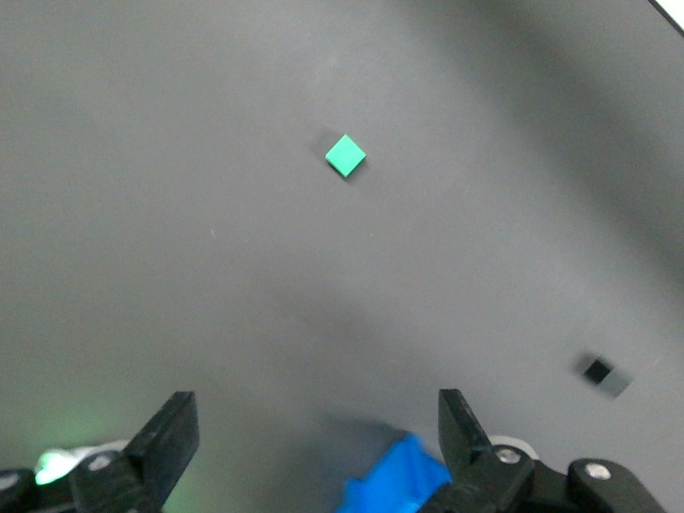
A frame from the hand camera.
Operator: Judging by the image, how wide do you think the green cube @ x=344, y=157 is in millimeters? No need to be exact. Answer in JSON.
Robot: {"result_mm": 42}
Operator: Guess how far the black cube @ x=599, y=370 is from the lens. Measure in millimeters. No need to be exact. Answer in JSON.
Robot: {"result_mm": 589}
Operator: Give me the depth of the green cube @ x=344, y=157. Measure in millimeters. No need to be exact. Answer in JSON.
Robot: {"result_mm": 520}
